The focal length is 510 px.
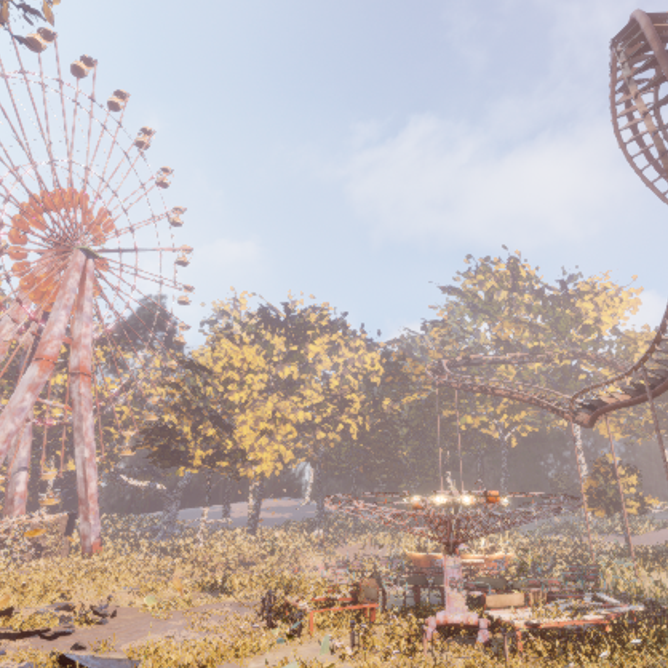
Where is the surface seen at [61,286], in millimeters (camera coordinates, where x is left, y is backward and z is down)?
(24774, -48760, -4760)

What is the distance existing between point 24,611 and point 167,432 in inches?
985

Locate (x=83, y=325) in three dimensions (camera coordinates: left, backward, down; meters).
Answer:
(23.15, -49.98, -1.28)

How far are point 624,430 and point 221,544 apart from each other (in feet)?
172

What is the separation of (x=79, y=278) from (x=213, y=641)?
4249 centimetres

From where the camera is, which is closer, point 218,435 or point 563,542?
point 218,435

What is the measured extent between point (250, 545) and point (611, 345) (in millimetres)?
56215

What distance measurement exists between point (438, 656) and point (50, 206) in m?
49.6

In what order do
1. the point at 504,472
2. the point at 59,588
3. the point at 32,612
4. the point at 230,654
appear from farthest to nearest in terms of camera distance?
the point at 504,472
the point at 59,588
the point at 32,612
the point at 230,654

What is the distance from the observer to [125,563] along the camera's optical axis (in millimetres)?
45117

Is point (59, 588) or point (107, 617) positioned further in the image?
point (59, 588)

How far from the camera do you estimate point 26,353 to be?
50.9 m

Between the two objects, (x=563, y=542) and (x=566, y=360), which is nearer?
(x=563, y=542)

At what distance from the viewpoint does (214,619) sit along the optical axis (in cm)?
1972

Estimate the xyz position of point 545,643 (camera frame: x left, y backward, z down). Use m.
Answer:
(-6.04, -15.13, 8.55)

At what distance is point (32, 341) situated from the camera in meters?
49.3

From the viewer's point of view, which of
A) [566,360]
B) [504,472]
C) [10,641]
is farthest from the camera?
[504,472]

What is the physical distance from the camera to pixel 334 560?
178ft

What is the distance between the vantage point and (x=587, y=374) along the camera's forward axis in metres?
65.8

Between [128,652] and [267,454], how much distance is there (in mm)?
32346

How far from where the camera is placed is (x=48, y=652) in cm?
1601

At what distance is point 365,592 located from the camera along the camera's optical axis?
1954 centimetres

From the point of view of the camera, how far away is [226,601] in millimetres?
24976
